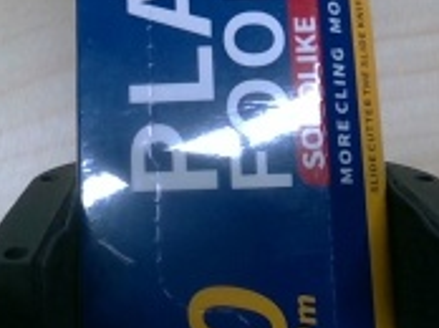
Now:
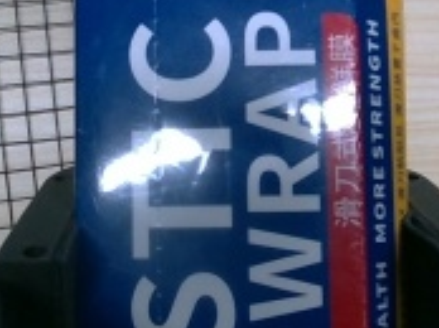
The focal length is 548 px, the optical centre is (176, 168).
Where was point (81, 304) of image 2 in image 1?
on the gripper
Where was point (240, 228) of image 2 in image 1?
moved
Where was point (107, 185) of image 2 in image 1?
moved
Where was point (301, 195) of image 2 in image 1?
moved
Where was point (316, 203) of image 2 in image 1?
moved
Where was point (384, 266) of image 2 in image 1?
moved
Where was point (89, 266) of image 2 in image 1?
on the gripper
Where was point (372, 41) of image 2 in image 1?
moved
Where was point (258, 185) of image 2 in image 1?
moved
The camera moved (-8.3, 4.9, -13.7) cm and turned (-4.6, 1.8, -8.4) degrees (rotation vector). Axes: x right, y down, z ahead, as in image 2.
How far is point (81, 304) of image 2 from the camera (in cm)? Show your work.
Same point in image 1: it moves with the camera, so can't triangulate
Depth ≈ 7.9 cm
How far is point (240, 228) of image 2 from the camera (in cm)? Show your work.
Same point in image 1: it moved, so can't triangulate
Depth ≈ 7.8 cm
